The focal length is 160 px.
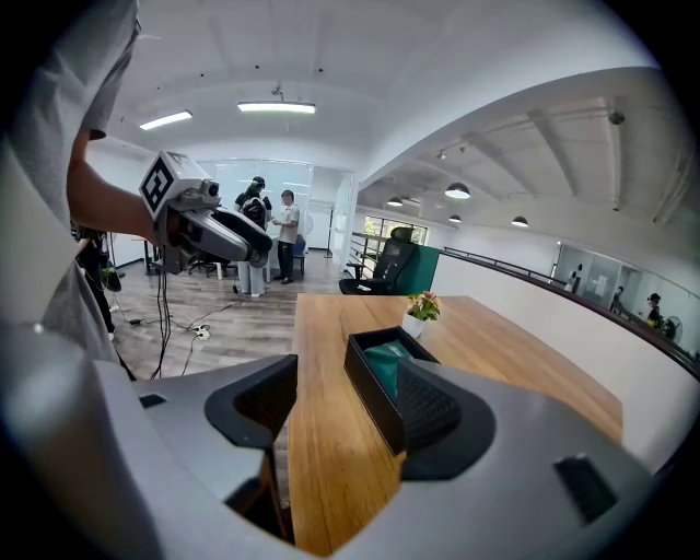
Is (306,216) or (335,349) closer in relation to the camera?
(335,349)

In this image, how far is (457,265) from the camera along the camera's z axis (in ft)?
3.467

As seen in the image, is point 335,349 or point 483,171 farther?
point 483,171

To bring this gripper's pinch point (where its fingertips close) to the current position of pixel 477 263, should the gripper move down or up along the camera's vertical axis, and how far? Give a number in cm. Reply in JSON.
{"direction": "up", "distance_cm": 14.4}

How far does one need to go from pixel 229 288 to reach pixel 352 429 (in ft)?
9.360

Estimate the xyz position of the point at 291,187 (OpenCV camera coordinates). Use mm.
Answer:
(-1360, -2030, 3328)

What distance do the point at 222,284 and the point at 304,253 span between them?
1758mm

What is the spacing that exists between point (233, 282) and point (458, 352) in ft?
10.350

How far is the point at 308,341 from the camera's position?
406 millimetres

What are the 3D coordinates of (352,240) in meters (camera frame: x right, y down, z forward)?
(0.026, -0.997, 4.317)

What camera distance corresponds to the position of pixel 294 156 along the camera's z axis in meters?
3.067

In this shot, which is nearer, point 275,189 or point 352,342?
point 352,342

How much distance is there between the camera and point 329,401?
25.7cm

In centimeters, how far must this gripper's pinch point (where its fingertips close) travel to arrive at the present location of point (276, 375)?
4.4

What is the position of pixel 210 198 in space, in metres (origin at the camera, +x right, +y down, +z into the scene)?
(-0.208, -0.117, 0.185)

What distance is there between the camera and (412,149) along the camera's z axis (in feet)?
5.427

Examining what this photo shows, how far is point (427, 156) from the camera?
3636mm

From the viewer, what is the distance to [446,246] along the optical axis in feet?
20.220

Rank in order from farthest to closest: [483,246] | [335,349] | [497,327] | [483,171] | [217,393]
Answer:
[483,246]
[483,171]
[497,327]
[335,349]
[217,393]

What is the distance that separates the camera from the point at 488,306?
2.639ft

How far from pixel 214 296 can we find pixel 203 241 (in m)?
2.542

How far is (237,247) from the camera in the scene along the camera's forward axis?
0.164m

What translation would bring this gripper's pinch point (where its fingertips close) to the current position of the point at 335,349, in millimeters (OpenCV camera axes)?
(-35, 129, 289)

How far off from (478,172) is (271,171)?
5551mm

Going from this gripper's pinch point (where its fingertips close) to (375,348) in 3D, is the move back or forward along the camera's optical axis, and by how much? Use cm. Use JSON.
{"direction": "forward", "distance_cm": 20.0}

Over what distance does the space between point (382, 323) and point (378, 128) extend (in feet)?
12.194

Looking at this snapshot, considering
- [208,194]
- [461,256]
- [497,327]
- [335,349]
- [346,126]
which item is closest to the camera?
[208,194]
